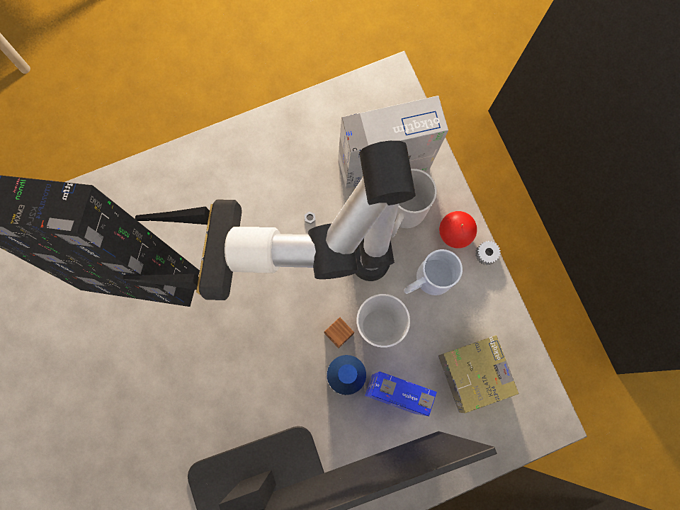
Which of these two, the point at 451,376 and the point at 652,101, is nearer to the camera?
the point at 451,376

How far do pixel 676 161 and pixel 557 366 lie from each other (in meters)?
0.777

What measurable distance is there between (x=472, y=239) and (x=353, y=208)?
1.744ft

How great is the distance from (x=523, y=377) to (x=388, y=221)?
1.690 ft

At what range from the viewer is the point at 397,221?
4.023 feet

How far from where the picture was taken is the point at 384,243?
1.056 m

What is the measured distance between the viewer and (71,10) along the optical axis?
208.2 cm

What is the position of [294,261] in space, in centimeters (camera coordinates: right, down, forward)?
(-5.4, 0.8, 85.5)

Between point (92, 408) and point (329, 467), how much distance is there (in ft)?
1.375

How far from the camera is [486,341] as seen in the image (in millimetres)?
1230

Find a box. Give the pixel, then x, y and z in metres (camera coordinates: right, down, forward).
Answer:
(401,394), at (0.093, 0.211, 1.103)

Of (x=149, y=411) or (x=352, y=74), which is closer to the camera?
(x=149, y=411)

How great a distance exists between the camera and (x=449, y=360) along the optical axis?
122.2 centimetres

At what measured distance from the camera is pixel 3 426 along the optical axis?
123.6cm

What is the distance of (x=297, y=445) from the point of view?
1.234 meters

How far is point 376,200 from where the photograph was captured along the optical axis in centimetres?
77.0

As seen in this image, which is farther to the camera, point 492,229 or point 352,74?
point 492,229

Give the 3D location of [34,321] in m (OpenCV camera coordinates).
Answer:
(-0.535, 0.116, 1.272)
